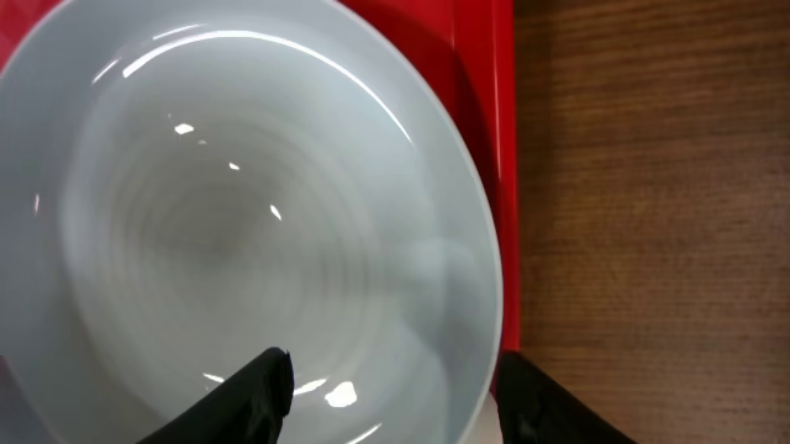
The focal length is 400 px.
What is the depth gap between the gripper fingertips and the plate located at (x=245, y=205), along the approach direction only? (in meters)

0.056

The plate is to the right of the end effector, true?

No.

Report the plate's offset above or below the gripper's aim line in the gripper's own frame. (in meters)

up: 0.018

